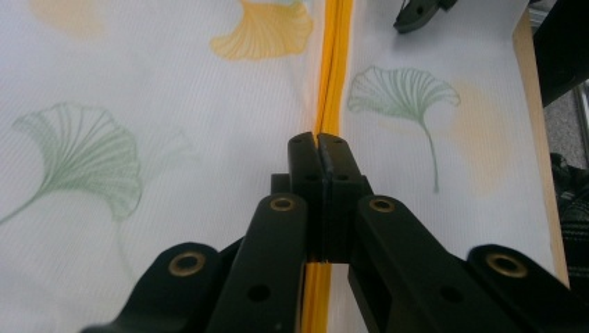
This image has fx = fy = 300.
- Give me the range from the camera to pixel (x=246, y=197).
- About 11.4 cm
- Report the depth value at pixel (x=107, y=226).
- About 10.6 cm
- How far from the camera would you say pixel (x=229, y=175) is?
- About 11.6 cm
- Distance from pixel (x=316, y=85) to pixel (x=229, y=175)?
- About 5.4 cm
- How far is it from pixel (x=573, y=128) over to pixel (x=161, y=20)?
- About 126.0 cm
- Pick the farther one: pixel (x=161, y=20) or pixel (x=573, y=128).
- Pixel (x=573, y=128)
